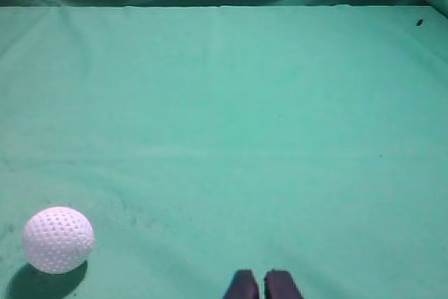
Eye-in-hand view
Q: lateral offset of the ball from the end effector's fingertips.
[1] 107 mm to the left
[2] 107 mm to the right
[1]

If the gripper moves 200 mm in the direction it points, is it still short of the ball, or not?
[1] Yes
[2] No
[2]

